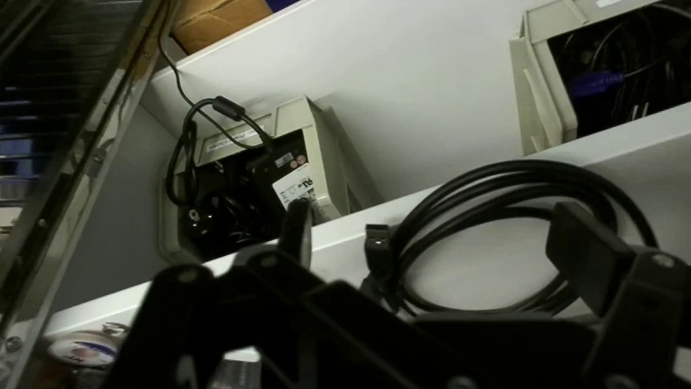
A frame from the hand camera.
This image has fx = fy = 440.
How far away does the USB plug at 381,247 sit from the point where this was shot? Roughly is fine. 0.24 meters.
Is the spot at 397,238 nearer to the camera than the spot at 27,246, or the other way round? The spot at 397,238.
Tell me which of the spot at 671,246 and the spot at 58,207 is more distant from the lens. The spot at 58,207.
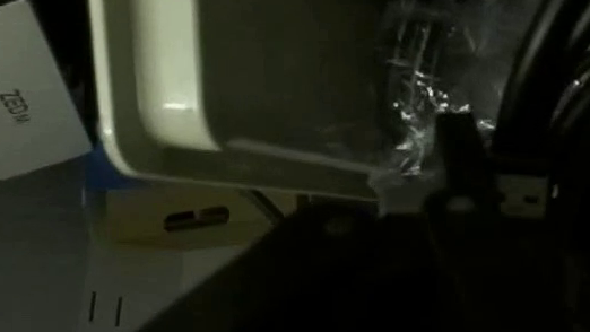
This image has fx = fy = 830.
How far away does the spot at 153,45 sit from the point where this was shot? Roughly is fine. 0.17 meters.
